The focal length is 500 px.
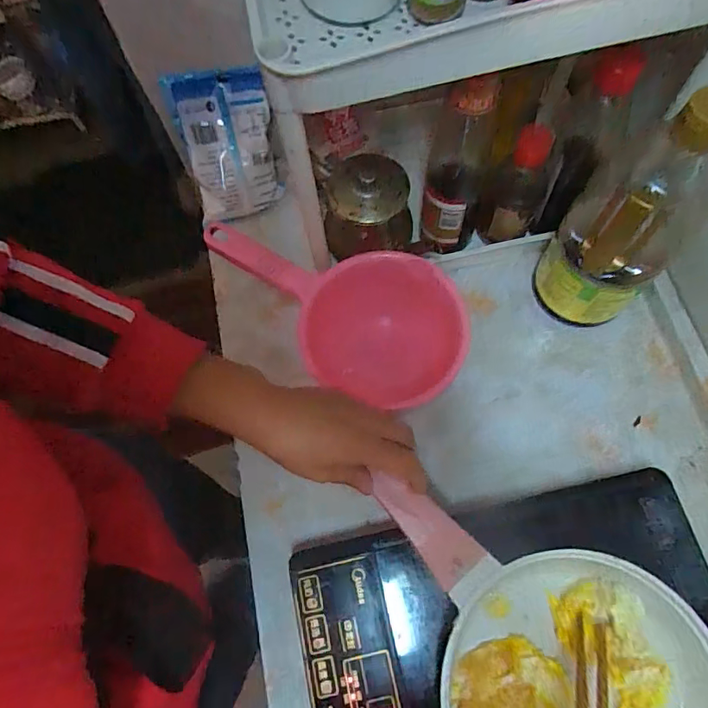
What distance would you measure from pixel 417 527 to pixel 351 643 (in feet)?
0.381

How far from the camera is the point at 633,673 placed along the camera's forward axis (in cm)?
37.4

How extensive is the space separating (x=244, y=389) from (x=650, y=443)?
41.0 centimetres

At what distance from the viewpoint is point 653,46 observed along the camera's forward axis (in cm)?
36.0

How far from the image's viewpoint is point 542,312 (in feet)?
1.797

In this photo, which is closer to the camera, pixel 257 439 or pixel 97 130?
pixel 257 439

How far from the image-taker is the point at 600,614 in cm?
37.8

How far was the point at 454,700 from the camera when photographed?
1.200 feet

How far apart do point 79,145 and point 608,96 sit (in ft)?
5.315

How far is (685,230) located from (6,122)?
184.8cm

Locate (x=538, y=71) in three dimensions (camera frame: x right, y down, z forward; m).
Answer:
(0.148, -0.227, 0.397)

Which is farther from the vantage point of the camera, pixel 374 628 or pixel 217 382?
pixel 374 628

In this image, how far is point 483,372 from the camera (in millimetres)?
533

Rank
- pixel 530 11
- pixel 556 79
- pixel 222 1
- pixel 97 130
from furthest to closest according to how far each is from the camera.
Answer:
pixel 97 130
pixel 222 1
pixel 556 79
pixel 530 11

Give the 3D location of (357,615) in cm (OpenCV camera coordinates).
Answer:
(0.3, 21.8, 41.3)

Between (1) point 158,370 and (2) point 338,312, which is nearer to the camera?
(1) point 158,370

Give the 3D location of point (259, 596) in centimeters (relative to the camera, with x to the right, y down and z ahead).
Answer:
(-9.1, 23.3, 47.6)

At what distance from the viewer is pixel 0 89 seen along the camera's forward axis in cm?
147.2

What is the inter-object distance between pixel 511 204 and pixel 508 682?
43.3 centimetres

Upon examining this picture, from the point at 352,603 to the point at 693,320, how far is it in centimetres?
42.9

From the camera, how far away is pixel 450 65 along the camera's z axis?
31.0 centimetres

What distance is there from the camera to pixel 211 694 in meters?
0.516

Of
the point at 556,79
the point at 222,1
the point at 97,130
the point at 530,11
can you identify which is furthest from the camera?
the point at 97,130
